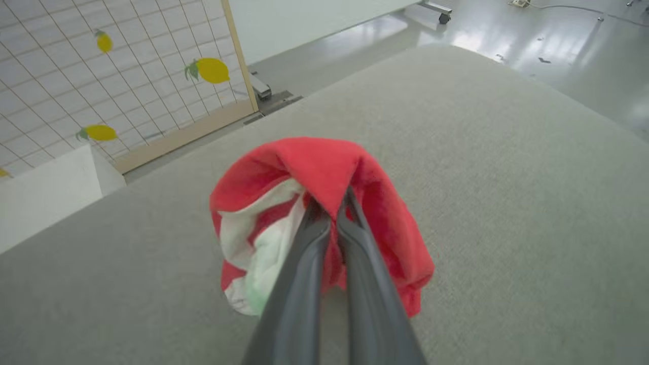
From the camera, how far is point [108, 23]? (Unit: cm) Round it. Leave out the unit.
51
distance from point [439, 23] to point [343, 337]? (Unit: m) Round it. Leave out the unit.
1.63
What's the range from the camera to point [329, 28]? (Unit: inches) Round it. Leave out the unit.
43
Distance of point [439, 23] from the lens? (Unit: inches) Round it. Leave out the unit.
53
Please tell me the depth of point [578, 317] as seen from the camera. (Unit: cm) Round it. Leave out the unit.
20
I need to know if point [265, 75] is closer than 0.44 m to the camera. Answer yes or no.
No.
